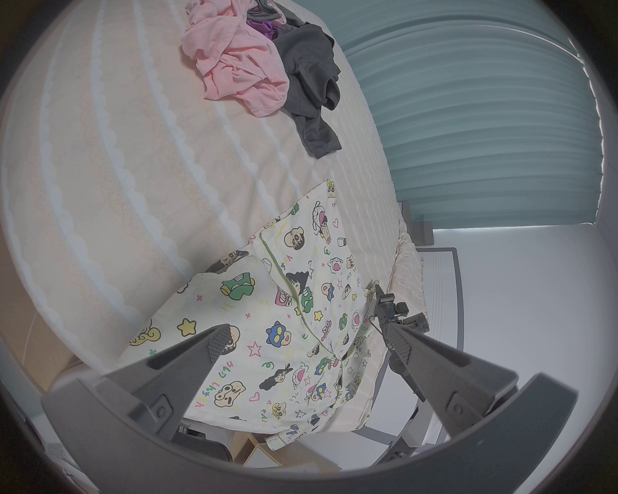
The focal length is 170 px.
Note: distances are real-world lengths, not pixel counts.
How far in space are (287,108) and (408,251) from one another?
1.05m

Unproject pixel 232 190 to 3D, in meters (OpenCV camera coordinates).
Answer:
(-0.101, -0.075, 0.204)

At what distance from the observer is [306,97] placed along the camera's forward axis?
280 mm

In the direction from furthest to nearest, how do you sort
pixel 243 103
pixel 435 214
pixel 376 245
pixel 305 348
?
pixel 435 214, pixel 376 245, pixel 305 348, pixel 243 103

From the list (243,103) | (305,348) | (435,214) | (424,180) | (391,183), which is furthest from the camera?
(435,214)

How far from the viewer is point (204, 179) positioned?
174 mm

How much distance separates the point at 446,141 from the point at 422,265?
1017 mm

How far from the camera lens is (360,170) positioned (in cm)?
56.4

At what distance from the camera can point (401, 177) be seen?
1316mm

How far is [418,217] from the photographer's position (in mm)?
1538

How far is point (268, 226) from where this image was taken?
24.6 cm

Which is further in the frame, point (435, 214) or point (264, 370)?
point (435, 214)

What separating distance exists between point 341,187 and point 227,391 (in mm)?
496

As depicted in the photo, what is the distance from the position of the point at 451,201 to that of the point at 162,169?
1.88 metres

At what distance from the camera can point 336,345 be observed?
1.262 feet

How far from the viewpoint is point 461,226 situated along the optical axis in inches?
50.77

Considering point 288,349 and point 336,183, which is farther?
point 336,183

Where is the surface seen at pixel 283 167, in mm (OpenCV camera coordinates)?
(-43, -140, 273)

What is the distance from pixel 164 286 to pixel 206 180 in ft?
0.43

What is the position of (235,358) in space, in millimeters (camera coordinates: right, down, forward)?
(-99, 151, 189)

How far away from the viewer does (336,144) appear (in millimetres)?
371

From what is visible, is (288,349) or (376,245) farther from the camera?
(376,245)

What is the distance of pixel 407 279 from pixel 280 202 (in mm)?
872
